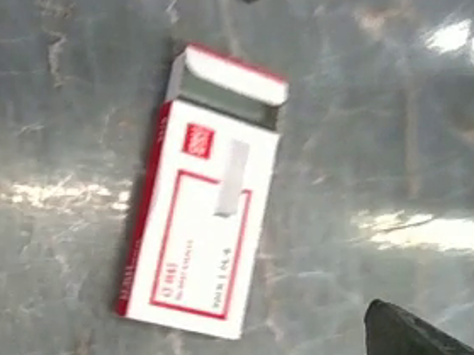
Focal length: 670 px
Query: The slid-open box: how wide?
Result: 1.6 in.
